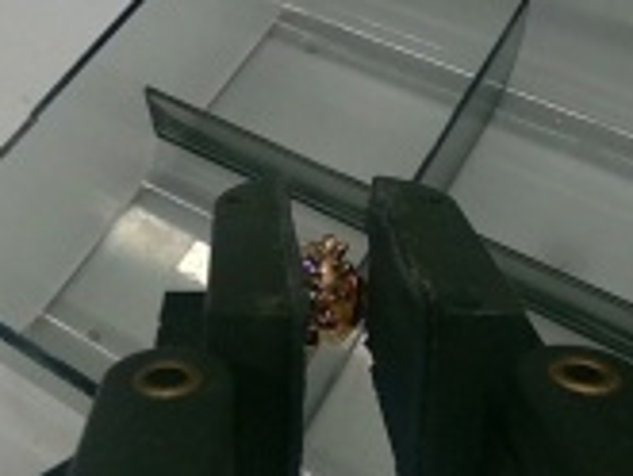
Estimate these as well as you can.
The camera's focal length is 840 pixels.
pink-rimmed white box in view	False
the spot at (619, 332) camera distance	5.9 in
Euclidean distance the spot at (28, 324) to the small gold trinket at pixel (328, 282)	3.7 in
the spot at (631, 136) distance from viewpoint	7.3 in
